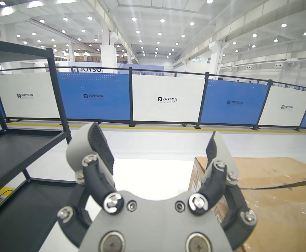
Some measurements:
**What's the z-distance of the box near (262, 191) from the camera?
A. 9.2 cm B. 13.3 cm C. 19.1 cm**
C

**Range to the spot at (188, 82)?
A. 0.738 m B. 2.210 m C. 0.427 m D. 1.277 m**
B

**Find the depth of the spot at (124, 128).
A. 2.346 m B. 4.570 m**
A

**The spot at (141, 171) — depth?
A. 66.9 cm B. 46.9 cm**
B

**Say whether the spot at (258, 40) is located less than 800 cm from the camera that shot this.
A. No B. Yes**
B

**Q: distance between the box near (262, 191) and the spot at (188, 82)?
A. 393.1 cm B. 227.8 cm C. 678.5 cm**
B

